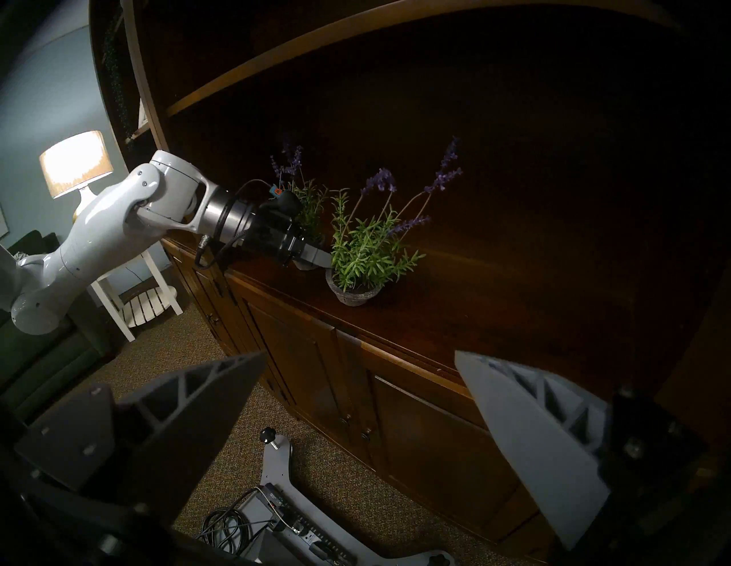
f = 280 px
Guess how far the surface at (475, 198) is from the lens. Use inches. 20.4 inches.
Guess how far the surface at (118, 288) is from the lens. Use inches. 81.8 inches.
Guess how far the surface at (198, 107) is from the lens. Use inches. 21.6 inches.
